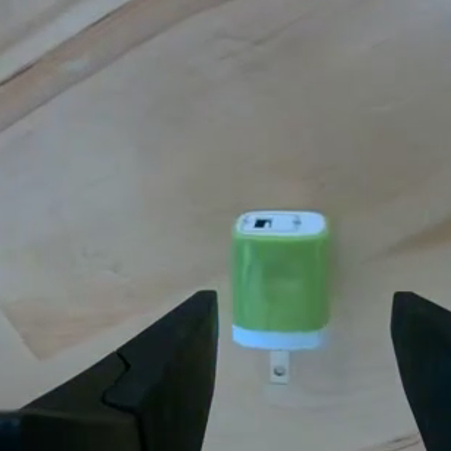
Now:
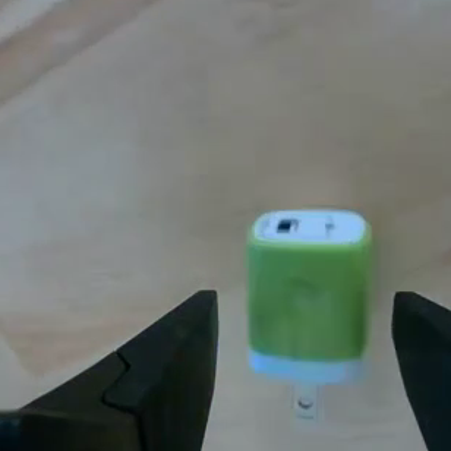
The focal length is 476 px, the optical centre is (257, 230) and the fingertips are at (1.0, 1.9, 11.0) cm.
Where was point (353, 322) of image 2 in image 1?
[319, 300]
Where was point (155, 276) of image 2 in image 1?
[151, 265]
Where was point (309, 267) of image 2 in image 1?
[282, 256]
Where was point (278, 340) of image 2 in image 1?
[256, 315]
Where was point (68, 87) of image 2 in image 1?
[77, 105]
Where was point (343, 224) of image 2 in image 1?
[307, 221]
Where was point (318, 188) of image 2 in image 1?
[287, 189]
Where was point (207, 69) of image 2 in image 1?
[196, 93]
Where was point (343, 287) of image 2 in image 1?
[309, 272]
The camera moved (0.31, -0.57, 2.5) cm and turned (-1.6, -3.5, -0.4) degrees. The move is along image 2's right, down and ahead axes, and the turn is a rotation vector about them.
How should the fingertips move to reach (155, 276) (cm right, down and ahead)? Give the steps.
Match in image 1: (151, 265)
Lens distortion: small
Corrected for the turn = (151, 265) rotated by (1.6, 3.5, 0.4) degrees = (181, 251)
Disparity in x = 181 - 155 = 26 px
Pixels from centre = 181 - 257 = -76 px
Depth = (focal length · move right - pixels from centre · move ahead) / disparity = (476 · 0.31 - (-76) · 2.5) / 26 = (147.56 - (-190)) / 26 = 337.56 / 26 = 13.0 cm
Right of the camera = (x - centre x) · depth / focal length = (155 - 257) · 13.0 / 476 = -2.8 cm
Down from the camera = (y - centre y) · depth / focal length = (276 - 230) · 13.0 / 476 = 1.3 cm
From the fingertips = (right, down, depth) - fingertips = (-2.8, 1.3, 13.0) - (1.0, 1.9, 11.0) = (-3.8, -0.6, 2.0) cm
Is that point where the fingertips would close? no
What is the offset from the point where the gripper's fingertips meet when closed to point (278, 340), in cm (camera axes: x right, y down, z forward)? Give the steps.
Match in image 1: (256, 315)
Lens distortion: small
Corrected for the turn = (256, 315) rotated by (1.6, 3.5, 0.4) degrees = (285, 302)
Disparity in y = 302 - 340 = -38 px
Pixels from centre = 302 - 230 = 72 px
Depth = (focal length · move down - pixels from centre · move ahead) / disparity = (476 · (-0.57) - 72 · 2.5) / (-38) = (-271.32 - 180) / (-38) = -451.32 / (-38) = 11.9 cm
Right of the camera = (x - centre x) · depth / focal length = (278 - 257) · 11.9 / 476 = 0.5 cm
Down from the camera = (y - centre y) · depth / focal length = (340 - 230) · 11.9 / 476 = 2.8 cm
From the fingertips = (right, down, depth) - fingertips = (0.5, 2.8, 11.9) - (1.0, 1.9, 11.0) = (-0.5, 0.9, 0.9) cm
Is that point where the fingertips would close? maybe
